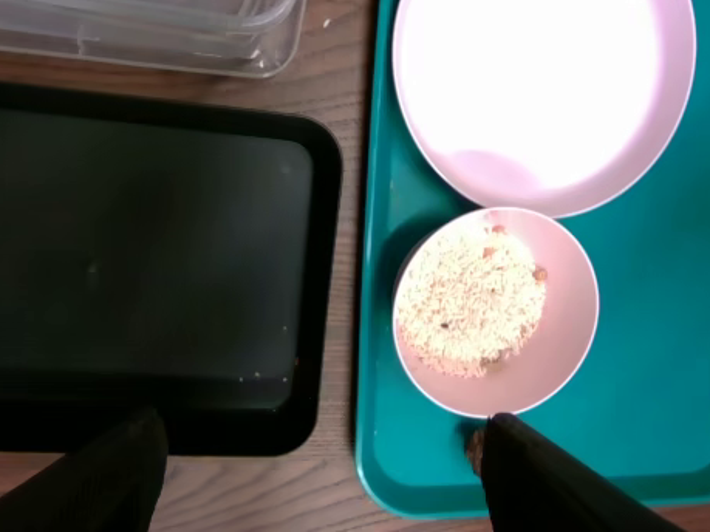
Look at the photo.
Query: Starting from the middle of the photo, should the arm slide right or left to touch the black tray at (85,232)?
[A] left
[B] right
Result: [A] left
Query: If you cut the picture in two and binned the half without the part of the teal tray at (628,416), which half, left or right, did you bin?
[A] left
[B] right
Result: [A] left
